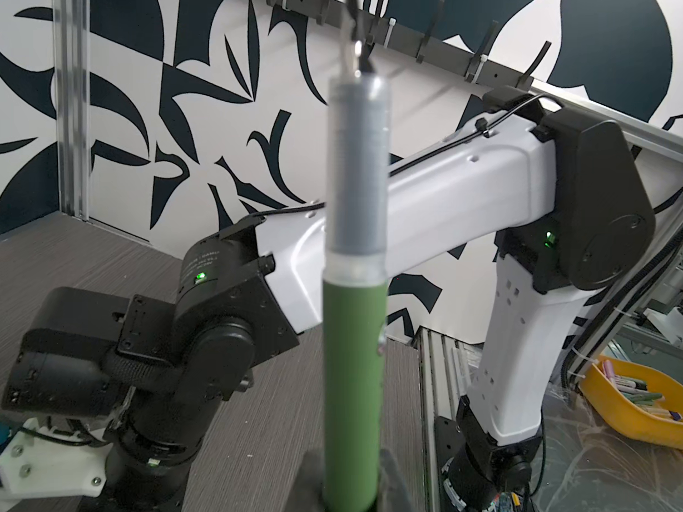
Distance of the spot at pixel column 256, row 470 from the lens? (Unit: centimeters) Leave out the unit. 42.3
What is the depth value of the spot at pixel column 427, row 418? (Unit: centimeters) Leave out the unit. 56.4
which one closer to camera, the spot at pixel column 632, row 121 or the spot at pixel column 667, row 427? spot at pixel column 632, row 121
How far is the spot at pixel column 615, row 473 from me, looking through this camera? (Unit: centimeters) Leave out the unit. 59.1
